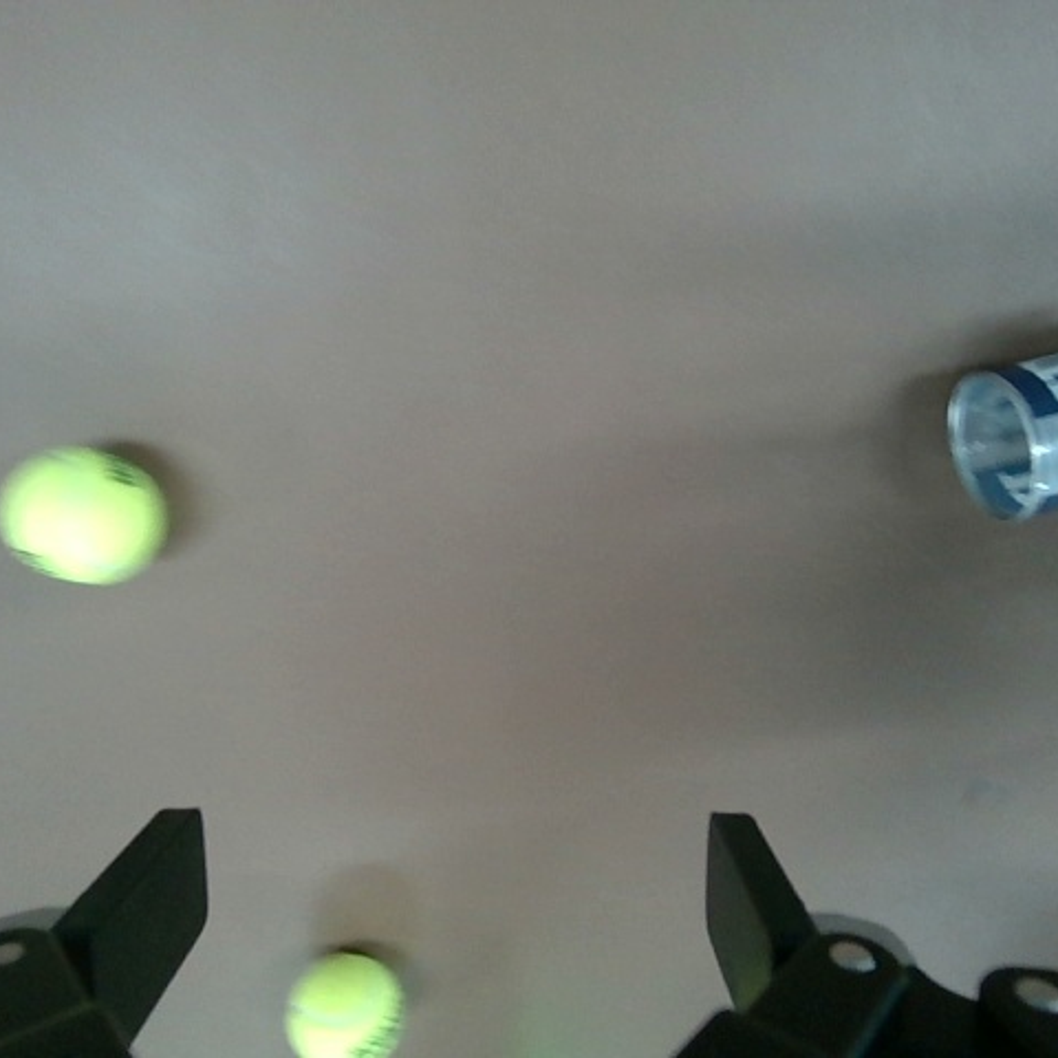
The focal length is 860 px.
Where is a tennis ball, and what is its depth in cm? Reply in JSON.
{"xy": [84, 516], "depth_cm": 40.4}
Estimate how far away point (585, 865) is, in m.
0.548
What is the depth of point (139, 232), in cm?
41.3
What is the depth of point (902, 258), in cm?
42.3
